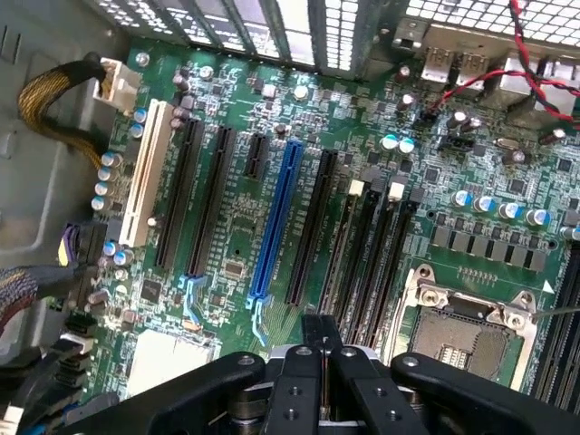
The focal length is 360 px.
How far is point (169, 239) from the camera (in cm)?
20.8
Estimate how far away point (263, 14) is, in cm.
15.6
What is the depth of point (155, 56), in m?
0.21
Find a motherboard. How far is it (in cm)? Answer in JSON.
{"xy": [268, 194], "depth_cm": 21.0}
